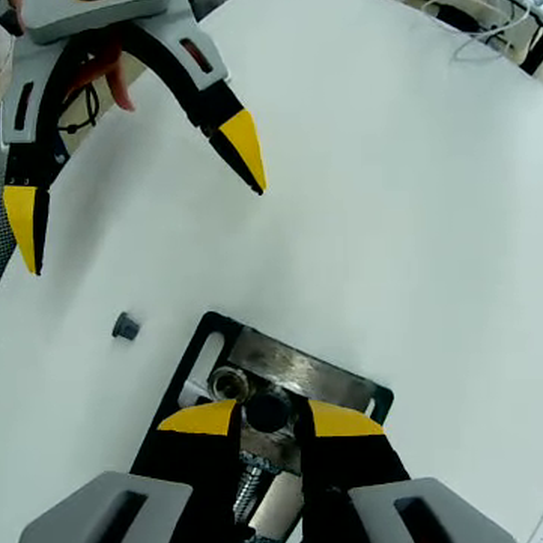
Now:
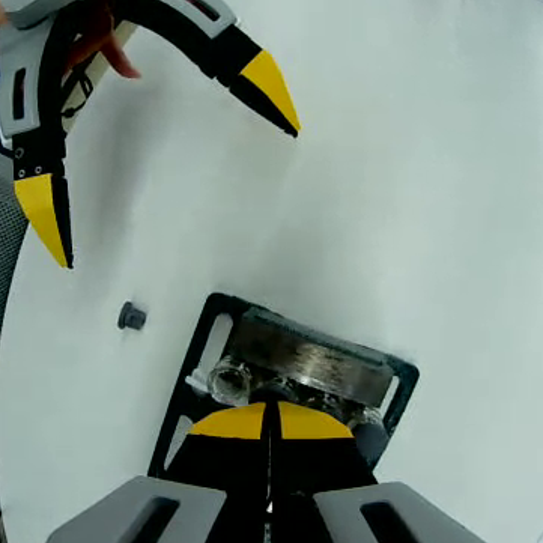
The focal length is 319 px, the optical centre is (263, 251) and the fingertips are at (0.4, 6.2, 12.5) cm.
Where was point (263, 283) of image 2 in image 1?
[251, 307]
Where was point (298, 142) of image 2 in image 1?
[267, 195]
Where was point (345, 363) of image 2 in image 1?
[334, 376]
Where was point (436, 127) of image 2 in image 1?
[406, 181]
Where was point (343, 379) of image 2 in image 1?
[332, 390]
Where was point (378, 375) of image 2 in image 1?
[364, 388]
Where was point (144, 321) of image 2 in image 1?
[137, 332]
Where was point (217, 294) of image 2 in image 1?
[212, 312]
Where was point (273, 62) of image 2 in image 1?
[251, 121]
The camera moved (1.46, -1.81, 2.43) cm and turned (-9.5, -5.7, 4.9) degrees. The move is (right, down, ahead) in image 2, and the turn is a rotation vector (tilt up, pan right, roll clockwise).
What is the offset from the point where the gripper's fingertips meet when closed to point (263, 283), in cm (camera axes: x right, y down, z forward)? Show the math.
In image 1: (251, 307)
Lens distortion: small
Without the rotation = (251, 307) rotated by (9.5, 5.7, -4.9) degrees = (285, 253)
Shift in y = 253 − 283 = -30 px
Pixels from centre = 253 − 251 = 2 px
Depth = (focal length × move down − pixels from centre × move ahead) / shift = (319 × (-1.81) − 2 × 2.43) / (-30) = (-577.39 − 4.86) / (-30) = -582.25 / (-30) = 19.4 cm
Right of the camera = (x − centre x) × depth / focal length = (263 − 263) × 19.4 / 319 = 0.0 cm
Down from the camera = (y − centre y) × depth / focal length = (283 − 251) × 19.4 / 319 = 1.9 cm
From the fingertips = (right, down, depth) − fingertips = (0.0, 1.9, 19.4) − (0.4, 6.2, 12.5) = (-0.4, -4.3, 6.9) cm
Is that point where the fingertips would close? no
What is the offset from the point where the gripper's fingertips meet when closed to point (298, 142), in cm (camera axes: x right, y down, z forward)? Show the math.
In image 1: (267, 195)
Lens distortion: small
Without the rotation = (267, 195) rotated by (9.5, 5.7, -4.9) degrees = (292, 136)
Shift in x = 292 − 298 = -6 px, too small to triangulate
Depth by eye ≈ 20.2 cm
Right of the camera ≈ 2.3 cm
Down from the camera ≈ -7.3 cm
From the fingertips = (right, down, depth) − fingertips = (2.3, -7.3, 20.2) − (0.4, 6.2, 12.5) = (1.9, -13.5, 7.7) cm
Is that point where the fingertips would close? no
